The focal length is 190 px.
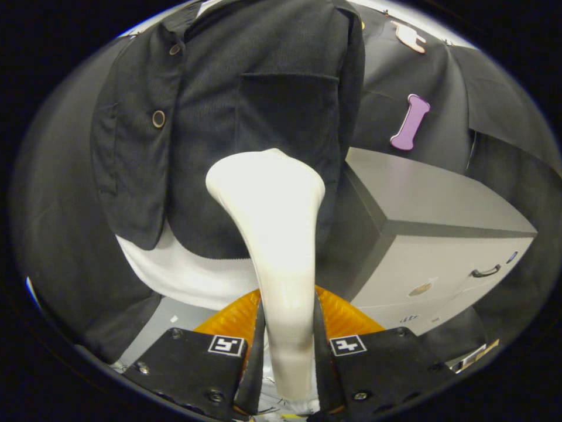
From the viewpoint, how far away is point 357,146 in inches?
24.99

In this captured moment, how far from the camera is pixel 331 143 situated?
198 mm

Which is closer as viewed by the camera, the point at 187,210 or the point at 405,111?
the point at 187,210

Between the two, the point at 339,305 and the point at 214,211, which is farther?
the point at 214,211

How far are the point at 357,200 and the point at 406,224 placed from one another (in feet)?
0.226

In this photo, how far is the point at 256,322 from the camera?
0.086 metres

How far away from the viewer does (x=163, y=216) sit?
0.659 ft

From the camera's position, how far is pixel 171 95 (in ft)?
0.453

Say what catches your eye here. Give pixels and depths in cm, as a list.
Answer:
- dark jacket (240, 118): 15.9 cm

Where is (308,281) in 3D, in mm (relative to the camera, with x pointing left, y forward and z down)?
(-18, 113, 52)

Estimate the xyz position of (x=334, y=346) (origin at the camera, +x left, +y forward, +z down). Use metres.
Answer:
(-0.021, 0.056, 0.065)

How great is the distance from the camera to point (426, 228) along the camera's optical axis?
4.92 inches

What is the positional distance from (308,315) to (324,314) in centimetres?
1.1

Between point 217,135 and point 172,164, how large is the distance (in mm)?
66

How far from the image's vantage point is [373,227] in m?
0.149

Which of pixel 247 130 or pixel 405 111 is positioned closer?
pixel 247 130

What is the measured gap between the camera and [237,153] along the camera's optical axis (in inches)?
6.94

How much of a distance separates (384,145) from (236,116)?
27.06 inches
